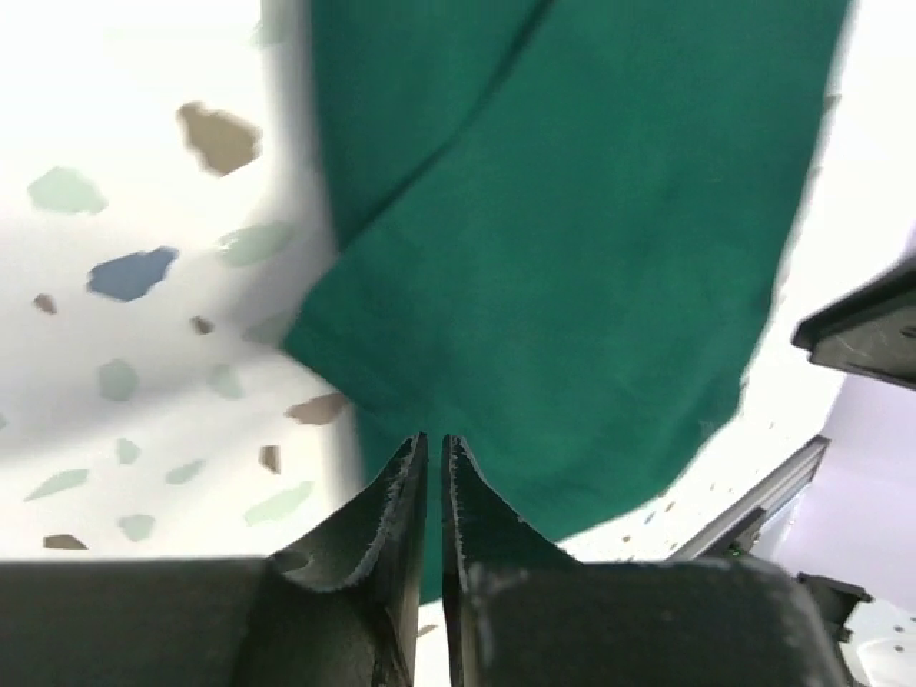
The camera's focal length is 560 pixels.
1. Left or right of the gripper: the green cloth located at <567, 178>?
right
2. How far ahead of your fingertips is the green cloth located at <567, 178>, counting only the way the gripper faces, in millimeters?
90 millimeters
